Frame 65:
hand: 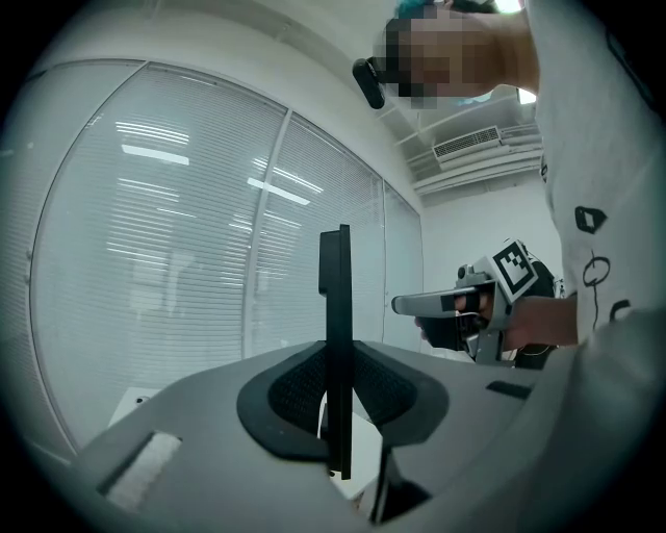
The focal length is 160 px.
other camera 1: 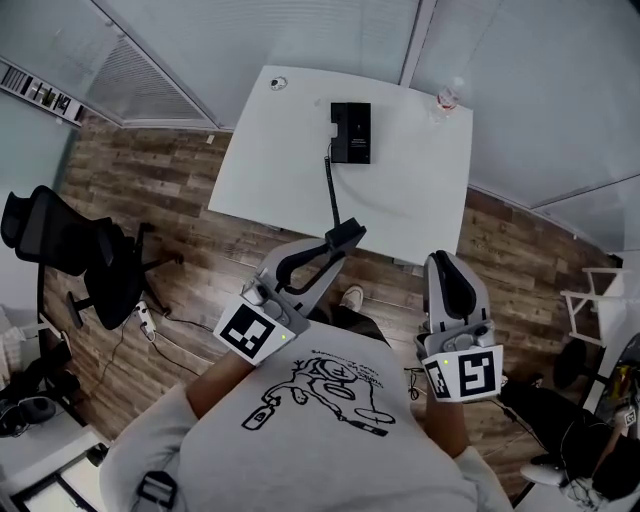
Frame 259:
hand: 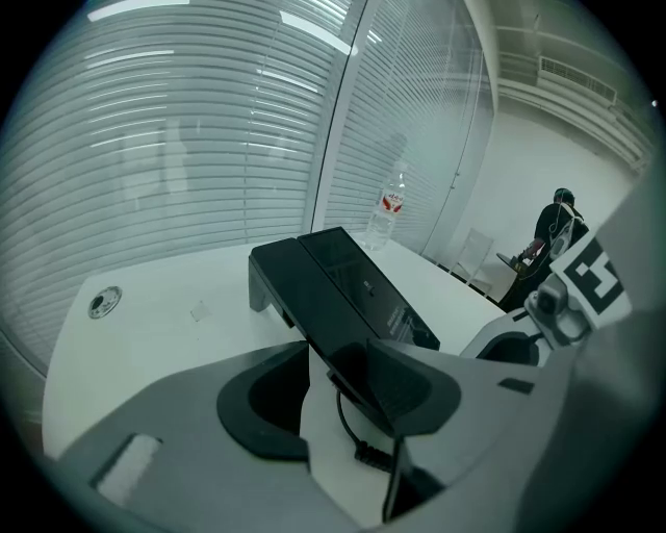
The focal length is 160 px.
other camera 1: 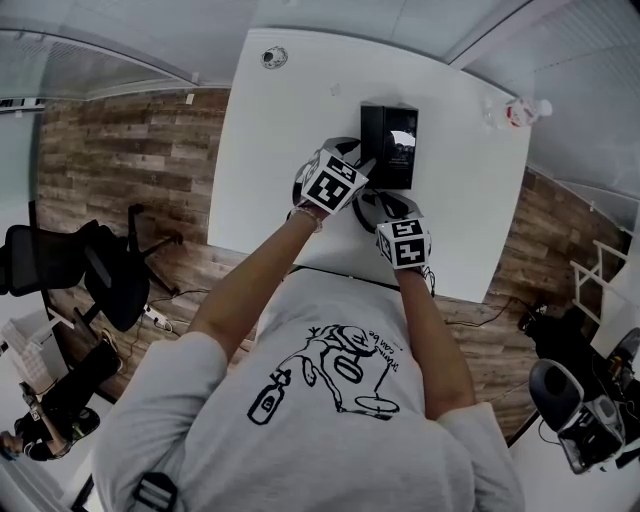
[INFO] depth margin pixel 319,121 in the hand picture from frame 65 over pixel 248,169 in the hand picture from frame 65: 0.31 m
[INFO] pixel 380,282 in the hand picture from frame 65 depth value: 1.26 m
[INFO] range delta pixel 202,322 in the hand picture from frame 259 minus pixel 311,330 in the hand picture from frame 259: 0.04 m
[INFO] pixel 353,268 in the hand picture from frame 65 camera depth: 1.08 m
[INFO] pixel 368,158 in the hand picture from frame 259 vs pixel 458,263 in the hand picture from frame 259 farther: Pixel 458,263 in the hand picture from frame 259
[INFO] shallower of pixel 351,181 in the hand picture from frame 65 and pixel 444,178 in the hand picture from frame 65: Pixel 351,181 in the hand picture from frame 65
